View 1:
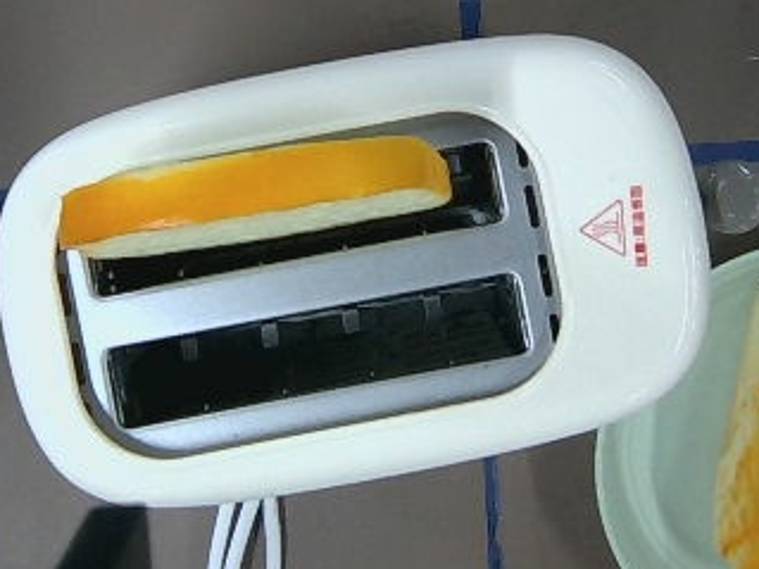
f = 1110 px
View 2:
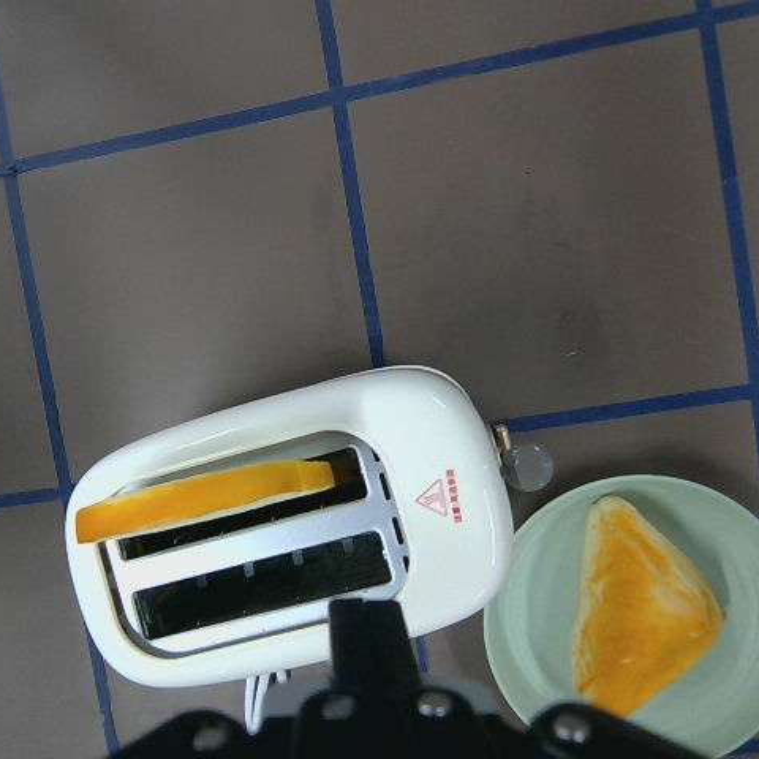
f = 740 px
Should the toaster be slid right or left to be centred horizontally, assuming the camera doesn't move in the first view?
left
